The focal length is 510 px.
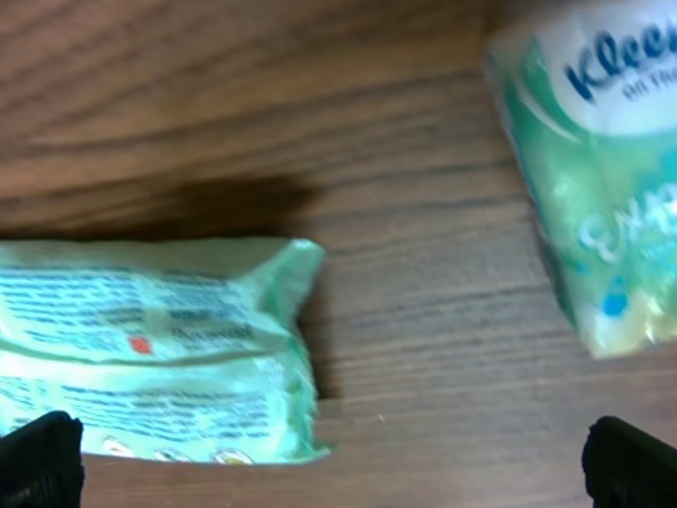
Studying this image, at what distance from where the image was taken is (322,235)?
5.50 inches

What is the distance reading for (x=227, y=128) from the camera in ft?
0.421

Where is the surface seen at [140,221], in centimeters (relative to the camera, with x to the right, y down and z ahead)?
(-5.7, -0.9, 14.6)

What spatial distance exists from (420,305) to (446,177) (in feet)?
0.129

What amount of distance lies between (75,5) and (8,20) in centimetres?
1.9

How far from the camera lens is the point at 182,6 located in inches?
4.55

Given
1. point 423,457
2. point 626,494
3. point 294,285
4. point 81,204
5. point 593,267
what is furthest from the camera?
point 423,457

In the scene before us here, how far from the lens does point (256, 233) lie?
0.466ft

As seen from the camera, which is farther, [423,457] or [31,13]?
[423,457]

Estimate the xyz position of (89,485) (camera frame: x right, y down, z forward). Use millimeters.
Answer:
(-106, 99, 215)

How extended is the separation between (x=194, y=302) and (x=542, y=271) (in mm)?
93

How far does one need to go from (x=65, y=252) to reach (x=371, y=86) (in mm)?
92

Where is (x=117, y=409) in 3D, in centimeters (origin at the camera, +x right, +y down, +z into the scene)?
(-6.4, 4.5, 14.6)

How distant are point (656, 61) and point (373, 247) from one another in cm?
7.7

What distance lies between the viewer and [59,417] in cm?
8.7

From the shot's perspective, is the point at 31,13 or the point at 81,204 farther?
the point at 81,204

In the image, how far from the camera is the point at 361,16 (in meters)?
0.111

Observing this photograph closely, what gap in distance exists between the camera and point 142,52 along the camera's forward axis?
12.2 centimetres

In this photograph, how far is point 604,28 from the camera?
85 millimetres

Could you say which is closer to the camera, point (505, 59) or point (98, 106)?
point (505, 59)

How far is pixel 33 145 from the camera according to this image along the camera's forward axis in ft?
0.454

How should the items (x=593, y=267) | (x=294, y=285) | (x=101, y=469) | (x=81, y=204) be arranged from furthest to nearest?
(x=101, y=469), (x=81, y=204), (x=294, y=285), (x=593, y=267)
